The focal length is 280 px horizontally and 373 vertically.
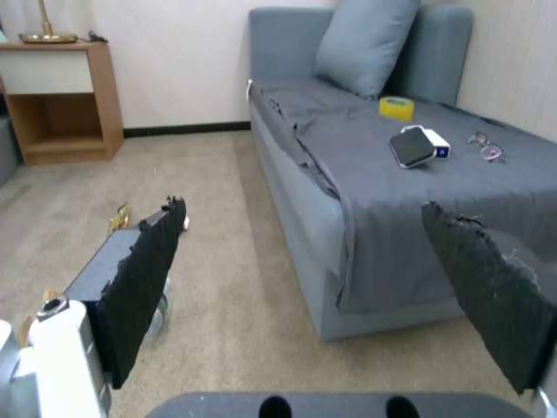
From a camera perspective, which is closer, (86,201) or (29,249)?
(29,249)

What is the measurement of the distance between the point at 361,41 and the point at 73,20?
1.582 m

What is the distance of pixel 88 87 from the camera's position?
1.408m

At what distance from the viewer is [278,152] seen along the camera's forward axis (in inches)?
35.80

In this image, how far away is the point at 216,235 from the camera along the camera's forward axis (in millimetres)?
1049

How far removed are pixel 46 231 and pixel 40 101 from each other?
87.6 cm

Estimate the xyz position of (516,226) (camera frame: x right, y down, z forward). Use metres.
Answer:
(0.522, 0.027, 0.615)

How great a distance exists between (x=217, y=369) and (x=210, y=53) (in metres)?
1.554

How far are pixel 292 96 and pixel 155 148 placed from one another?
0.948 metres

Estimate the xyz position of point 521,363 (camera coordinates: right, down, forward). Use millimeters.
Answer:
(65, 31, 75)

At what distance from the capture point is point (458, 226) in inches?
3.95

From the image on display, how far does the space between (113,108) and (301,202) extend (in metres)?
1.483

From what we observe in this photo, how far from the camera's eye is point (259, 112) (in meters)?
1.261

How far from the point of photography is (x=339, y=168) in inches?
25.51

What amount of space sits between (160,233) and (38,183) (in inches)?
64.85

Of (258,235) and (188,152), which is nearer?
(258,235)

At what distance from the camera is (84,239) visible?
1005 millimetres

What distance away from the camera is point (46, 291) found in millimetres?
809

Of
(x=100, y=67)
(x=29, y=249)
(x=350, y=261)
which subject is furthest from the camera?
(x=100, y=67)

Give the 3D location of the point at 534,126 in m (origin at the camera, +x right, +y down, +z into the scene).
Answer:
(0.816, -0.201, 0.897)

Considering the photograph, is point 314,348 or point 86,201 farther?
point 86,201

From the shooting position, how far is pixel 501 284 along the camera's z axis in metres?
0.081

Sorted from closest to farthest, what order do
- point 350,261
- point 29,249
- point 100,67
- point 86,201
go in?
point 350,261 < point 29,249 < point 86,201 < point 100,67
